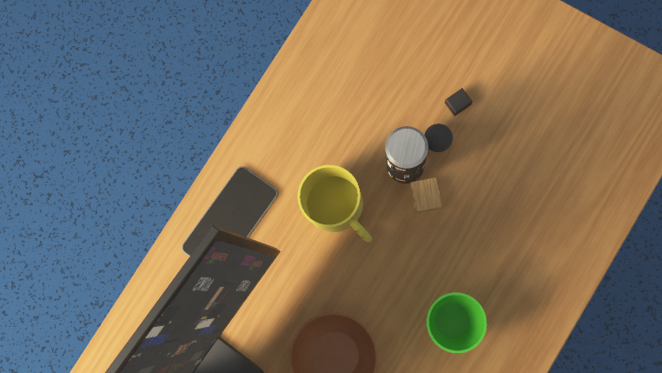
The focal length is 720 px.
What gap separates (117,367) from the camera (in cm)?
59.8

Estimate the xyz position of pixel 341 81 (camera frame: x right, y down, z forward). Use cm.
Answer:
(1.6, -15.2, 103.9)

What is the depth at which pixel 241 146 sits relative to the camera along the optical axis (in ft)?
3.408

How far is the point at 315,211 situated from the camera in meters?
1.011

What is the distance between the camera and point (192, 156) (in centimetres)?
169.0

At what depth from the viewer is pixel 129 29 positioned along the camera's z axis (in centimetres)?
175.0

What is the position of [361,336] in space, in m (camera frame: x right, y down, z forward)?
(0.042, 0.202, 0.970)

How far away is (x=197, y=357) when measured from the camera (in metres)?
0.868

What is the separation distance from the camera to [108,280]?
166.5cm

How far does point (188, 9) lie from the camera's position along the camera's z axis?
1744mm

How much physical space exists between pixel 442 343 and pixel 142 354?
419 millimetres

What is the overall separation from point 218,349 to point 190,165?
76.8 cm

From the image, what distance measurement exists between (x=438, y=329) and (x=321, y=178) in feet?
0.855

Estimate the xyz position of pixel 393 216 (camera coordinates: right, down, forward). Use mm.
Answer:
(87, 41, 1004)

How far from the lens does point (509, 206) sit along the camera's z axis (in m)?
0.992
